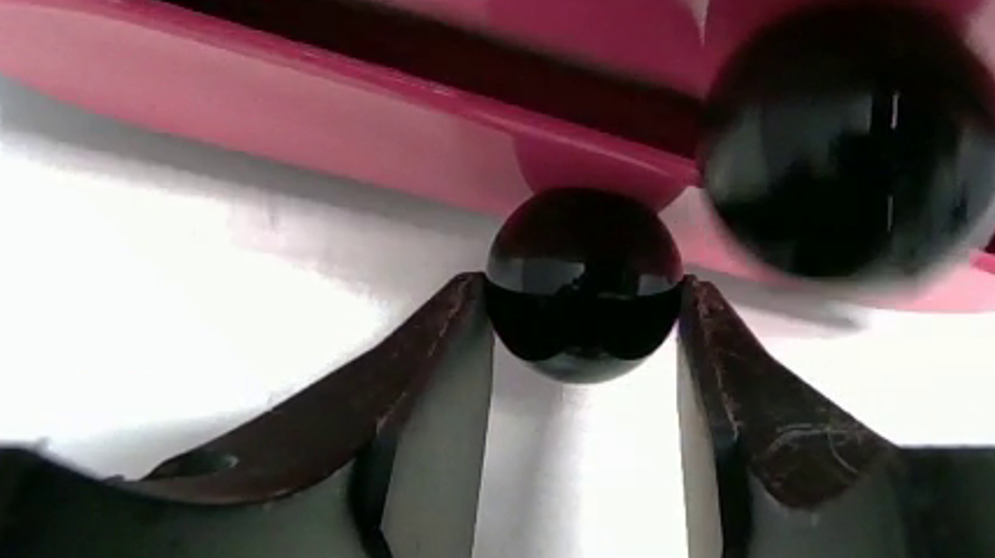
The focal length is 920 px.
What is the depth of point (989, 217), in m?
0.084
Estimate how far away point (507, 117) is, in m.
0.114
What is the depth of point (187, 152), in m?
0.153
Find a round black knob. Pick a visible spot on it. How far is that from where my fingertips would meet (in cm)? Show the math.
Where the fingertips would meet: pixel (584, 300), depth ≈ 14.9 cm
Round black knob: pixel (584, 263), depth ≈ 13.1 cm
Forward = object depth - fingertip depth = 13.1 - 14.9 = -1.8 cm
Right of the fingertips ≈ 0.1 cm
Down from the fingertips ≈ -0.7 cm
Total distance = sqrt(forward^2 + right^2 + down^2) = sqrt((-1.8)^2 + 0.1^2 + (-0.7)^2) = 1.9 cm
